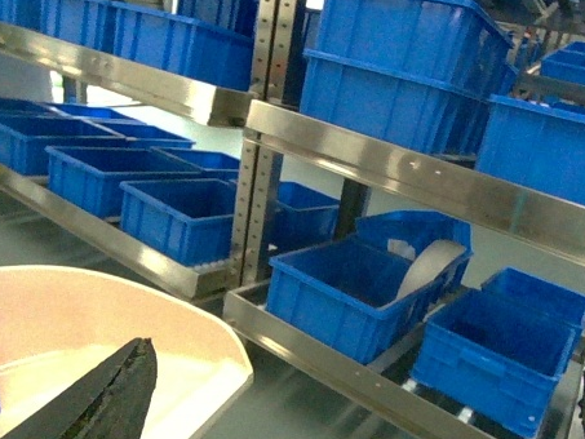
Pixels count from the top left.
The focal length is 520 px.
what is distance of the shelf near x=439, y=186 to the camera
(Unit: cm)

92.3 cm

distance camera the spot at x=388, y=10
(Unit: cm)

110.0 cm

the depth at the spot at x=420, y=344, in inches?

54.4 in

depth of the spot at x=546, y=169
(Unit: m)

0.916 m

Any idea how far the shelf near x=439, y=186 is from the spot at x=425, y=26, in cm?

36.1 cm

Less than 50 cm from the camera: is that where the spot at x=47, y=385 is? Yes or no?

yes

